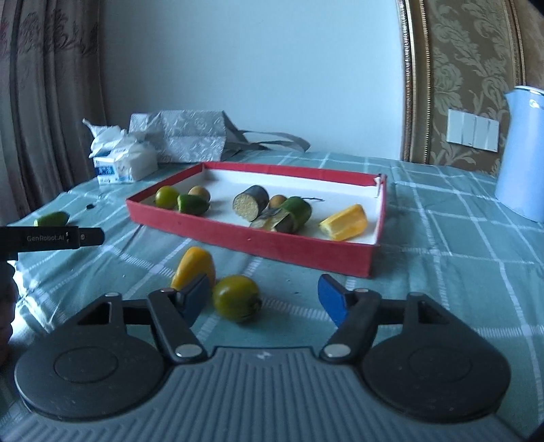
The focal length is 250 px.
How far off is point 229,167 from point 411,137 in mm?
473

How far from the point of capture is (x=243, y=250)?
24.9 centimetres

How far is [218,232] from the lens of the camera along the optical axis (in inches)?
9.93

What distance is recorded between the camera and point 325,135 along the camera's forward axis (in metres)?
0.734

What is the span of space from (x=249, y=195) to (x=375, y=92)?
57.1 cm

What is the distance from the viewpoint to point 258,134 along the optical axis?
2.003 feet

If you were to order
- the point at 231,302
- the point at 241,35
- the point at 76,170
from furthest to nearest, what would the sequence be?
1. the point at 76,170
2. the point at 241,35
3. the point at 231,302

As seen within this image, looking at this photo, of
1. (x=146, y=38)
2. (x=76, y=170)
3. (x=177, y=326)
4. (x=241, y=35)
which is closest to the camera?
(x=177, y=326)

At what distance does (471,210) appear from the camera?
11.69 inches

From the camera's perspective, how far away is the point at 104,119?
99.8cm

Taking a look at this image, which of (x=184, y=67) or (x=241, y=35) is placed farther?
(x=184, y=67)

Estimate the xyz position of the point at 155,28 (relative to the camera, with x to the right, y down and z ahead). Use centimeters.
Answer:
(-43.7, -76.4, 74.3)

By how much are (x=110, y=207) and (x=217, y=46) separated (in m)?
0.665

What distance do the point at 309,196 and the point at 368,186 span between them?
8.9 centimetres

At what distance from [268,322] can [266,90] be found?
2.424 ft

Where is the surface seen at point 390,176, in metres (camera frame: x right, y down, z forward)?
(0.243, -0.078, 0.440)

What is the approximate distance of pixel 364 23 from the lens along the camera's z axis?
526mm

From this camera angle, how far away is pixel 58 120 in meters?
0.722

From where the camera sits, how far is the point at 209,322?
6.95 inches

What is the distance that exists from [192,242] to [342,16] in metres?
0.735

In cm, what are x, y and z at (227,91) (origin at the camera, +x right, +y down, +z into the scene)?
(-12.1, -42.5, 78.1)

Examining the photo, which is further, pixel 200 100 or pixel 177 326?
pixel 200 100

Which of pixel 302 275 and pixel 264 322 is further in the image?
pixel 302 275
